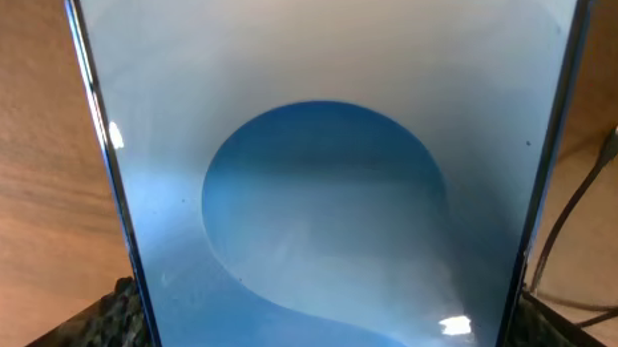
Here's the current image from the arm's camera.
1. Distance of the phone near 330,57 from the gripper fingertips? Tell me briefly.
Distance from the claw tips to the phone near 330,57 is estimated at 0.056 meters.
